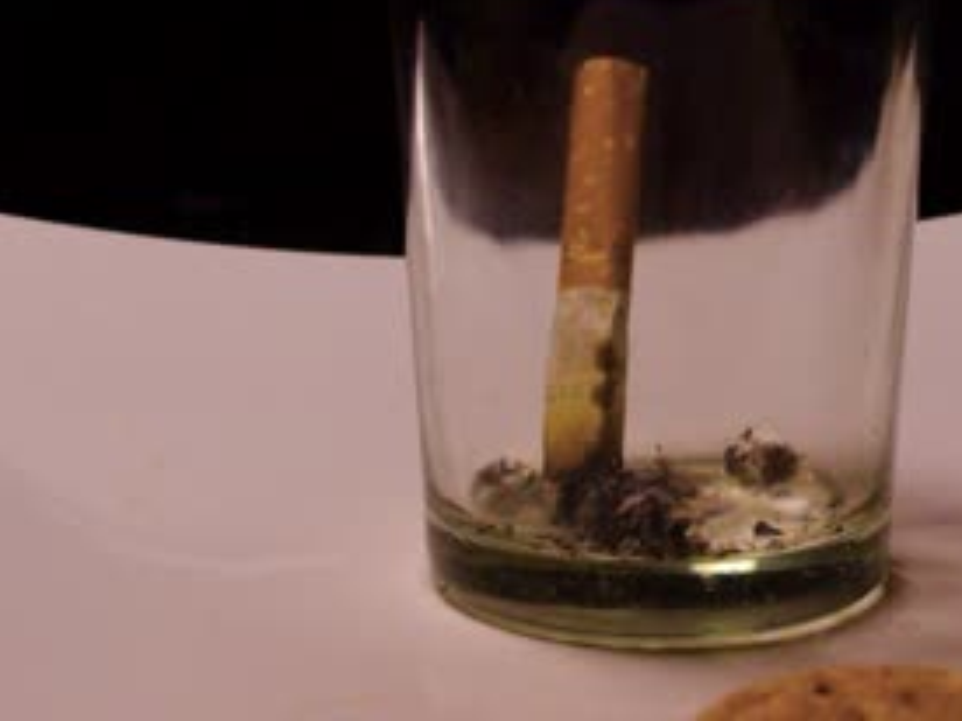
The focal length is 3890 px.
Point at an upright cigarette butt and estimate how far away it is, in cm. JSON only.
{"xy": [596, 267], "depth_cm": 42.3}
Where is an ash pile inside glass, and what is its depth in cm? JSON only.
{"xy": [666, 505], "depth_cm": 42.5}
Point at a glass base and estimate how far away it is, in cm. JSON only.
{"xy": [659, 589], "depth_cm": 42.1}
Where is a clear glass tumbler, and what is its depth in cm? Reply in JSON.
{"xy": [659, 257], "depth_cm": 42.8}
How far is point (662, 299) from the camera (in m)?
0.430
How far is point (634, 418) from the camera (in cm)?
43.4
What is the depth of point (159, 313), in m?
0.512
